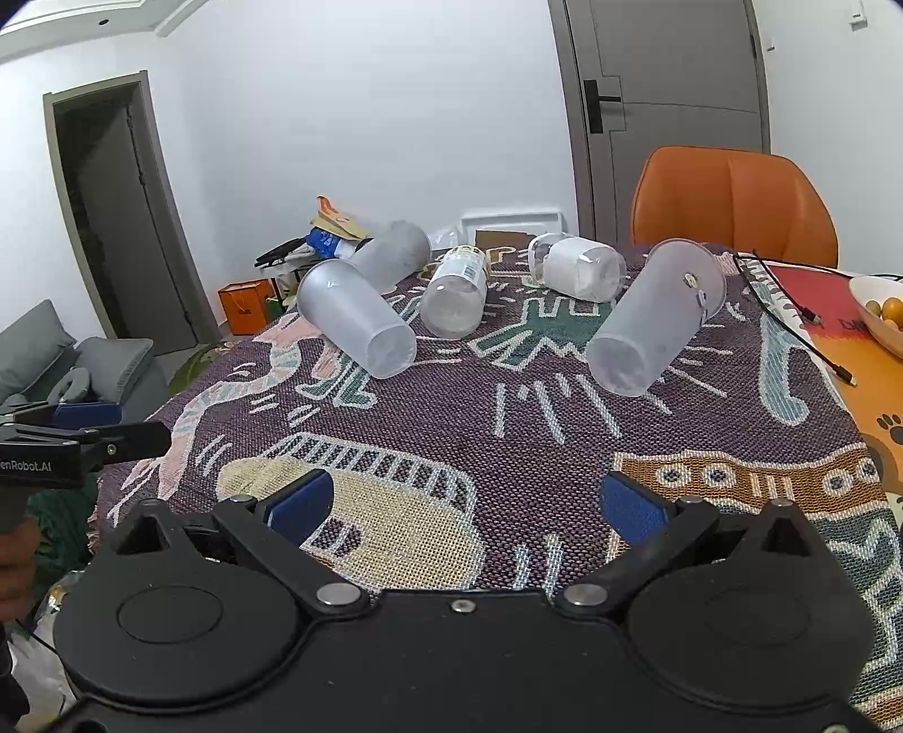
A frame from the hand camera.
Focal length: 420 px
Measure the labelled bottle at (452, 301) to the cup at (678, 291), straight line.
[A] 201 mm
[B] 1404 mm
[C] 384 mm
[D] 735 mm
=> A
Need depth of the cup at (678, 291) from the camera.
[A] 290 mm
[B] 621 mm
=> A
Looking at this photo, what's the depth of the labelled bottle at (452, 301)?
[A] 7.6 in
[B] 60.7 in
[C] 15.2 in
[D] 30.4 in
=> C
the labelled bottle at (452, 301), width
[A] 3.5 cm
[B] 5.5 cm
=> B
